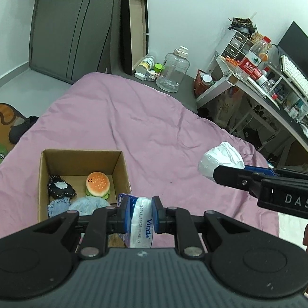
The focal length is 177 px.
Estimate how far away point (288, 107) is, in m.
0.762
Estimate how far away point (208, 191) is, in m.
0.462
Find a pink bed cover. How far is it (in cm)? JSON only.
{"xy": [143, 132], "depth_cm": 51.5}
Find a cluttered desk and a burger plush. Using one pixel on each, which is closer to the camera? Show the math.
Cluttered desk: pixel (286, 99), depth ≈ 77.7 cm
Burger plush: pixel (97, 184), depth ≈ 33.8 cm
Depths: 33.8 < 77.7
Answer: burger plush
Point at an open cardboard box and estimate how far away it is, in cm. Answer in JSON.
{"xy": [45, 175], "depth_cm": 28.8}
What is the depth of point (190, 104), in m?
0.793
